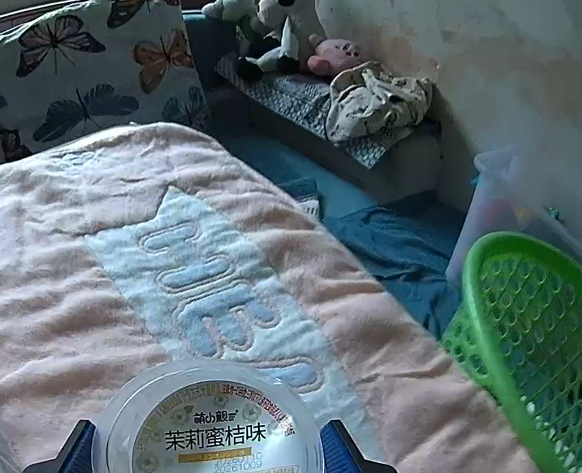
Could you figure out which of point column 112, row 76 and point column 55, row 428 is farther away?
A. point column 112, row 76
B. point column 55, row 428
A.
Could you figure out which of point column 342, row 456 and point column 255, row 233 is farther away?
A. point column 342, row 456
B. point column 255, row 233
B.
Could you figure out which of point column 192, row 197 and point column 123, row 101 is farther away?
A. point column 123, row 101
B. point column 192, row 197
A.
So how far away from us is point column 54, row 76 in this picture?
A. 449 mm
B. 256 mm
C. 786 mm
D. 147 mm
C.
